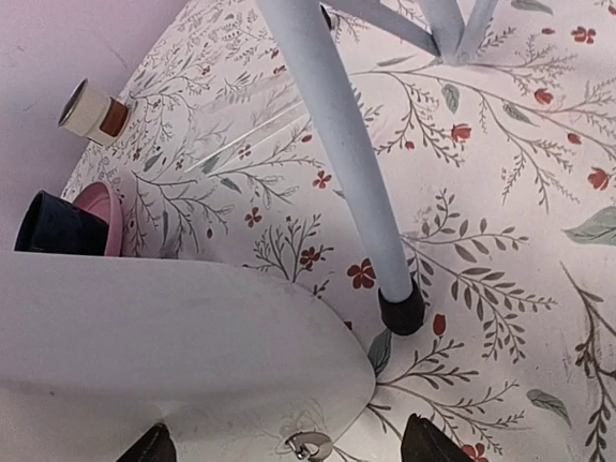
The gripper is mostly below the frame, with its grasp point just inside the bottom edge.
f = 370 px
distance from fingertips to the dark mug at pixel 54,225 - 308 millimeters
